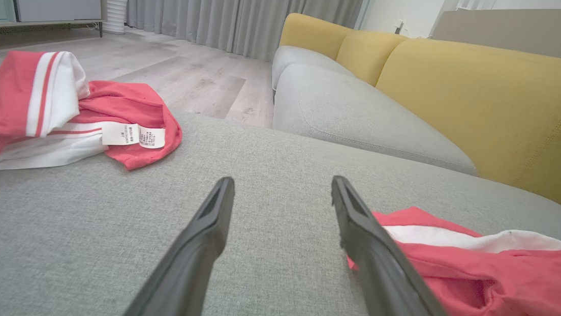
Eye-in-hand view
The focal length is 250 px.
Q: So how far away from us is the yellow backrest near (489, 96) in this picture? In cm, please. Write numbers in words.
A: Seventy-seven centimetres
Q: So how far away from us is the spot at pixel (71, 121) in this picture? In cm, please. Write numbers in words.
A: Twenty-five centimetres
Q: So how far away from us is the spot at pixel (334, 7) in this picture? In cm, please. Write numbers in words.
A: Three hundred twenty-nine centimetres
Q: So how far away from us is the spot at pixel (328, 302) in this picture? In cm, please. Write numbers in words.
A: Eighteen centimetres
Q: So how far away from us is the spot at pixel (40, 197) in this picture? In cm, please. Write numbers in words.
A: Nineteen centimetres
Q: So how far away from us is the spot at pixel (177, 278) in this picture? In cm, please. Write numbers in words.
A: Six centimetres
